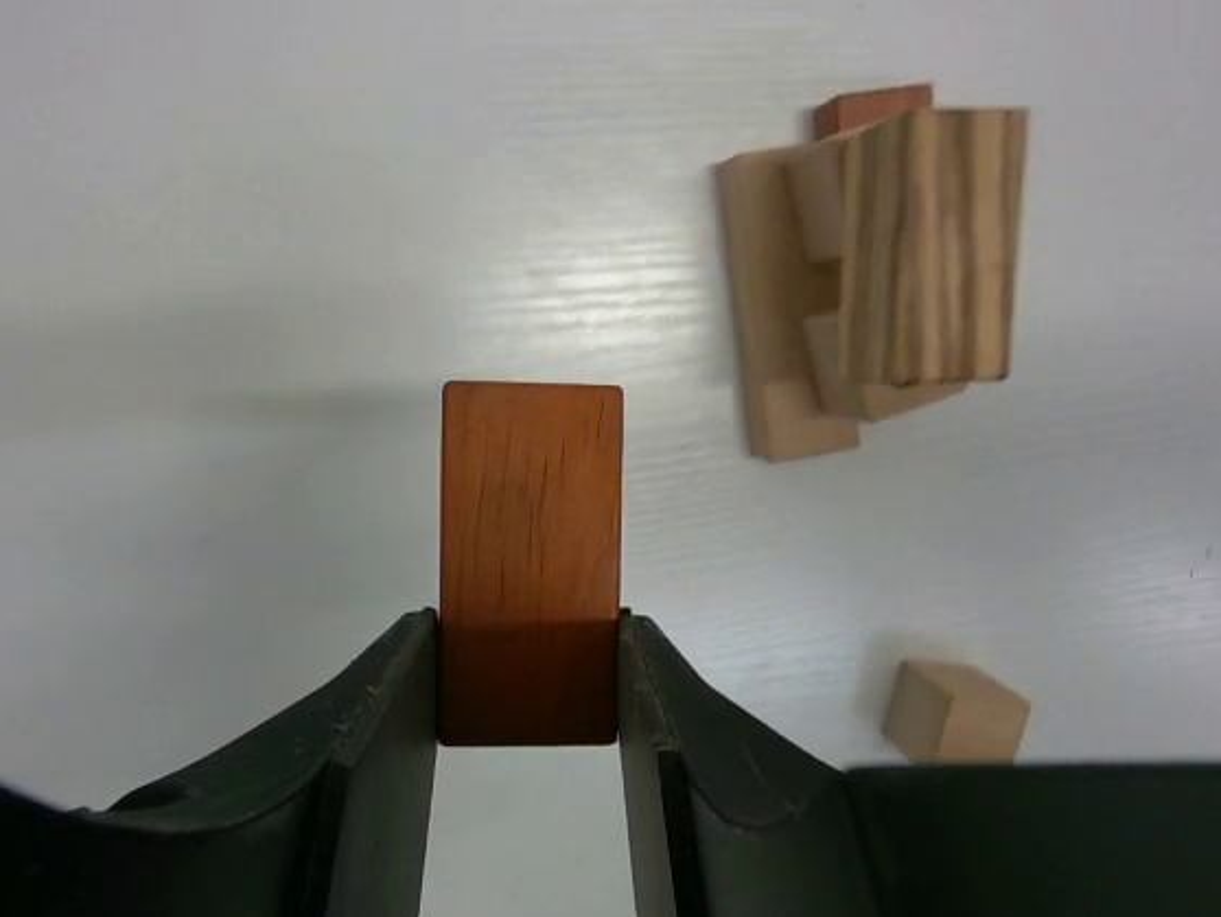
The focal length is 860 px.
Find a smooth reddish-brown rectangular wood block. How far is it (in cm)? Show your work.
Pixel: (530, 449)
Opposite edges: (528, 743), (533, 384)
Size in pixels = sqrt((533 - 528)**2 + (743 - 384)**2) = 359 px
True size ~ 5.9 cm
Distance = focal length * true size / size in pixels = 860 * 5.9 / 359 = 14.1 cm
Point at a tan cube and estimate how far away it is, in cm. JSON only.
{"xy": [948, 712], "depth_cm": 26.7}
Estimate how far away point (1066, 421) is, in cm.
28.5
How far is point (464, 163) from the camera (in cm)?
24.3
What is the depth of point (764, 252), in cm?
24.7
